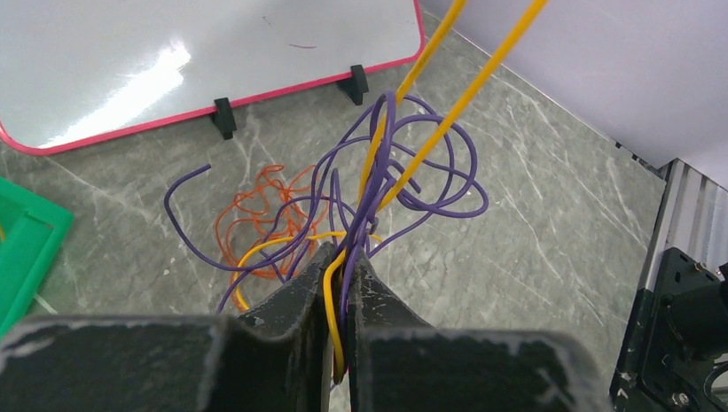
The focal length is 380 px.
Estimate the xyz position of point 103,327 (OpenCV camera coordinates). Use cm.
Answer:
(-2.3, 1.1, 3.3)

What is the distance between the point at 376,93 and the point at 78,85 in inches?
11.80

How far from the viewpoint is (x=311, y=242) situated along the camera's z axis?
340mm

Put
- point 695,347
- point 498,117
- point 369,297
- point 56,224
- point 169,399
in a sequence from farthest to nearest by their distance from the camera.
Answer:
1. point 498,117
2. point 695,347
3. point 56,224
4. point 369,297
5. point 169,399

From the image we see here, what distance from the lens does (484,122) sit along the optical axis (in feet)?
1.64

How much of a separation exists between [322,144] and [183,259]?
0.585 ft

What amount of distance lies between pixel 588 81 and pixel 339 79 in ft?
1.33

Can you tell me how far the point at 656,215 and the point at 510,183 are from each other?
0.22m

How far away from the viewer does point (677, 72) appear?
511 millimetres

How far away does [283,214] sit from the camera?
0.35 meters

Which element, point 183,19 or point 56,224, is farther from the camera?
point 183,19

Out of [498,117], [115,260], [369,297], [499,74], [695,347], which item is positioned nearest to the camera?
[369,297]

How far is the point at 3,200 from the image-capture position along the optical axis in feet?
0.79

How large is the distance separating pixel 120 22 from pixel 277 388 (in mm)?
373

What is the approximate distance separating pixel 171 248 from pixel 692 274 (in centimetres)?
55.7

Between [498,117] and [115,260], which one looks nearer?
[115,260]

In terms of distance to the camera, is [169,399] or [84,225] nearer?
[169,399]

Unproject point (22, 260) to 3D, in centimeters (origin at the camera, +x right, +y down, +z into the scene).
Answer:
(-22.0, 3.5, 24.1)

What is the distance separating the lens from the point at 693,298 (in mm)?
380

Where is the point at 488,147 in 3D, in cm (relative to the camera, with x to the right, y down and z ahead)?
(15.3, -7.2, 47.5)

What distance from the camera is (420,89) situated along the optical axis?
49.7cm

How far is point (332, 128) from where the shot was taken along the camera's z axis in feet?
1.38

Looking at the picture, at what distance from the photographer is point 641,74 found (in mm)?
536
